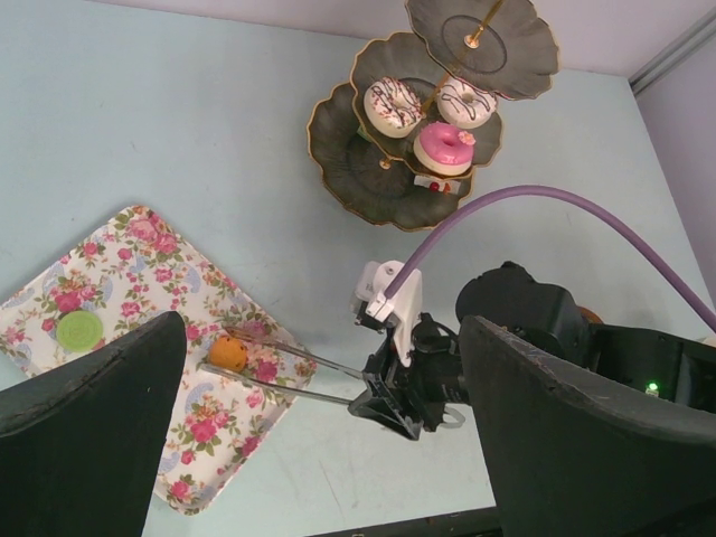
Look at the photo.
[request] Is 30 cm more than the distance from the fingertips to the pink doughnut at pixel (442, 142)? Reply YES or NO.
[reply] NO
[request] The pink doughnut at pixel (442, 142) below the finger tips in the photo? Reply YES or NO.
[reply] NO
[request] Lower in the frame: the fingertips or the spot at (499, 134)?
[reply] the fingertips
